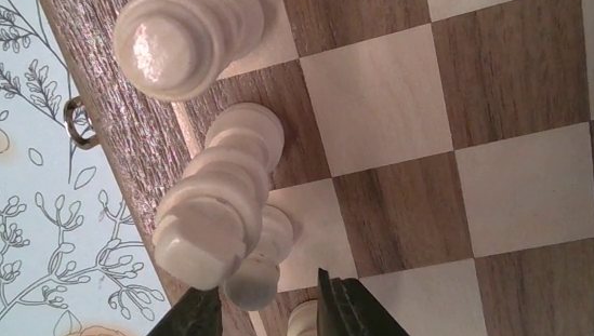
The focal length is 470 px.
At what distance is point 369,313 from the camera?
77mm

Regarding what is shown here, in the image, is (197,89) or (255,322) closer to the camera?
(197,89)

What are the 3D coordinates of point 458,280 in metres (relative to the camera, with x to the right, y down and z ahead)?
(0.042, 0.029, 0.126)

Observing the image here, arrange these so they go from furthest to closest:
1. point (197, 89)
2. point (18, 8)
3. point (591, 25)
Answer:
point (18, 8) → point (591, 25) → point (197, 89)

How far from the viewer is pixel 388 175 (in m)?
0.116

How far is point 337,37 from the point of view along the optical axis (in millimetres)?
103

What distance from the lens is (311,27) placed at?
0.103 meters

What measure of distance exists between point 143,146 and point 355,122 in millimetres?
54

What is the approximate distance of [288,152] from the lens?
0.377 feet

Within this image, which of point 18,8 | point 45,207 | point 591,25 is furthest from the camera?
point 45,207

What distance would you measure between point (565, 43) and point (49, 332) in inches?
7.58

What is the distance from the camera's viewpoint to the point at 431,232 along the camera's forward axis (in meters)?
0.121

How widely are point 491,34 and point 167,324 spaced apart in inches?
3.42

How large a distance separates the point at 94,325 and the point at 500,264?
0.465 feet

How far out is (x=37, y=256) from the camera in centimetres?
16.2

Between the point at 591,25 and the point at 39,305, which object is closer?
the point at 591,25

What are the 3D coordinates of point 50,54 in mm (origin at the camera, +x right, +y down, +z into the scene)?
(-74, -34, 133)

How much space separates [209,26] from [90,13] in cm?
5.9

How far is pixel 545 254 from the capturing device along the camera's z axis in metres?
0.121

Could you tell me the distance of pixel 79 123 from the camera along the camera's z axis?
0.464 ft

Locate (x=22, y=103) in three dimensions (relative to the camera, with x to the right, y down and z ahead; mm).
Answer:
(-87, -20, 140)

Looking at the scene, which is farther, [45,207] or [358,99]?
[45,207]

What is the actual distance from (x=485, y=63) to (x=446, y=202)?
3.5cm
